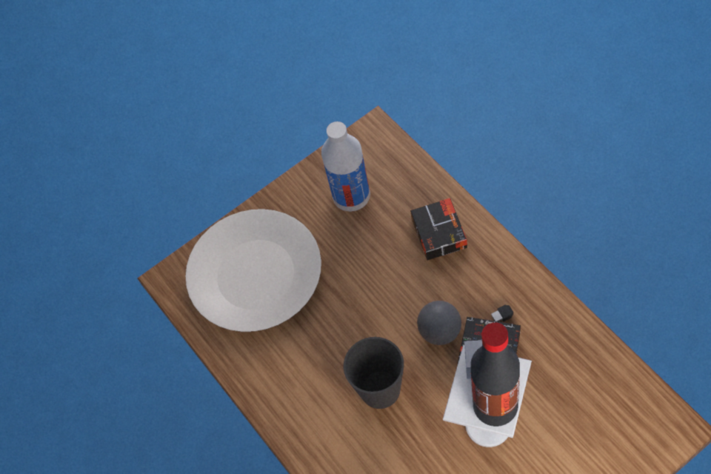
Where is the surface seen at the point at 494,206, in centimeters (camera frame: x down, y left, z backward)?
(-7.4, -33.5, -261.0)

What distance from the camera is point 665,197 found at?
101.09 inches

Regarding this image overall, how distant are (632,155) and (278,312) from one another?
1273 millimetres

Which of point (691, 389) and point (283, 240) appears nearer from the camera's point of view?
point (283, 240)

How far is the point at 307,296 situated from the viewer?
1.688m

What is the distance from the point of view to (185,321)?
5.634 ft

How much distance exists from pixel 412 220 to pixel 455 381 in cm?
36.2

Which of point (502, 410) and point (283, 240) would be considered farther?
point (283, 240)

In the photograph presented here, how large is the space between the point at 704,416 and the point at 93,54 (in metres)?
1.845

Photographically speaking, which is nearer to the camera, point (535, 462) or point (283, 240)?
point (535, 462)

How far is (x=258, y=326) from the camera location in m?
1.673

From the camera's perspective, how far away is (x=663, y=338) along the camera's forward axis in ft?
7.867

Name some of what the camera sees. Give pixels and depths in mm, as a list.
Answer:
- ball [439, 322]: 1595 mm
- plate [253, 270]: 1743 mm

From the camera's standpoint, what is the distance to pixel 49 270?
8.751 feet

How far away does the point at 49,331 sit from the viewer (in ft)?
8.481

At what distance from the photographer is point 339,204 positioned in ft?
5.806

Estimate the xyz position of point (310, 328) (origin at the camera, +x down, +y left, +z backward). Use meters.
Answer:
(0.142, 0.070, -1.686)

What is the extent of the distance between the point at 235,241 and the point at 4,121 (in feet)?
4.596
